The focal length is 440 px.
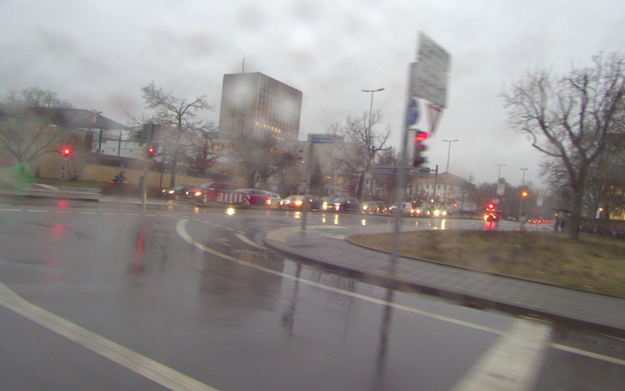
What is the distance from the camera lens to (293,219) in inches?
853

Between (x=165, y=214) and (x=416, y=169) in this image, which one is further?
(x=165, y=214)

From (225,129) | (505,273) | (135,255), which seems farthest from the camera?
(225,129)

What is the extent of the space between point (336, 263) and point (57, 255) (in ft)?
18.6

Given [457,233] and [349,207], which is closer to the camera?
[457,233]

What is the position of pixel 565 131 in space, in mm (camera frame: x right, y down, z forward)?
(13659, -3310, 22941)

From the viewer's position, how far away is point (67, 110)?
128 ft

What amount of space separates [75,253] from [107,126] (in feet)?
251

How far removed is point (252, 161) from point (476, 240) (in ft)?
195

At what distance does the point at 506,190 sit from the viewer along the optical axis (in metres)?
29.0

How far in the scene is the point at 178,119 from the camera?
55.2m

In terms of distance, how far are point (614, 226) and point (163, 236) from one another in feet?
190

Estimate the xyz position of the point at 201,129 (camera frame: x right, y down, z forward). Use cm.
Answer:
(-1355, -772, 5424)

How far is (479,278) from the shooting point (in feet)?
32.5

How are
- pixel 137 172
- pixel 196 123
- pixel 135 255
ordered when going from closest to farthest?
1. pixel 135 255
2. pixel 196 123
3. pixel 137 172

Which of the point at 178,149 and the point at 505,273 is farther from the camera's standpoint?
the point at 178,149

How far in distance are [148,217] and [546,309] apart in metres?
13.2

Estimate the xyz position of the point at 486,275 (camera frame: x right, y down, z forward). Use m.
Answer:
(4.25, 1.88, 10.45)

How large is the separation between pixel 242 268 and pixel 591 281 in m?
8.38

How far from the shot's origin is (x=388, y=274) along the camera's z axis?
9.42 meters

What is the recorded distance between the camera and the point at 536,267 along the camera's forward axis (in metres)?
11.5

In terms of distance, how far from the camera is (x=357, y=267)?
9940 mm

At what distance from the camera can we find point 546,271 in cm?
1121
